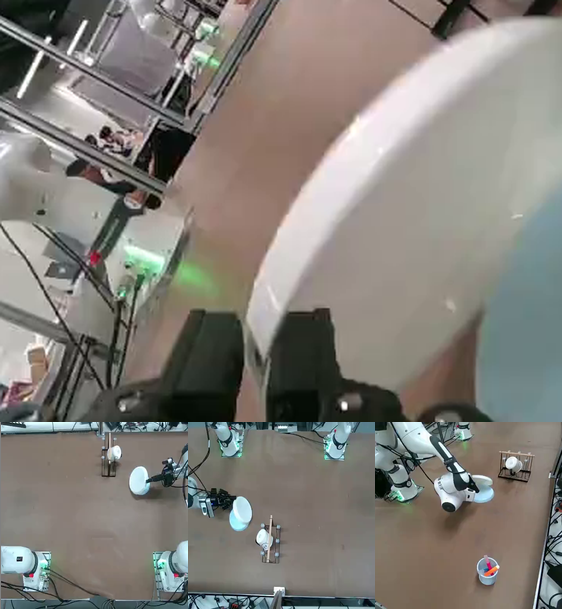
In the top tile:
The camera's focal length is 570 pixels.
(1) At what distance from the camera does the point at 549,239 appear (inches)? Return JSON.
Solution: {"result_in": 9.0}
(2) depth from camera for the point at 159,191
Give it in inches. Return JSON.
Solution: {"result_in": 69.1}
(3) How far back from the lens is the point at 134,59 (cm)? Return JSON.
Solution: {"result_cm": 541.1}
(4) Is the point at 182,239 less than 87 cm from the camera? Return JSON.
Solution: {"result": false}
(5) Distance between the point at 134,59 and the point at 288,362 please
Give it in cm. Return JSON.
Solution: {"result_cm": 568.5}
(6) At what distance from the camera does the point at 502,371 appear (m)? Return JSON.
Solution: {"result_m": 0.228}
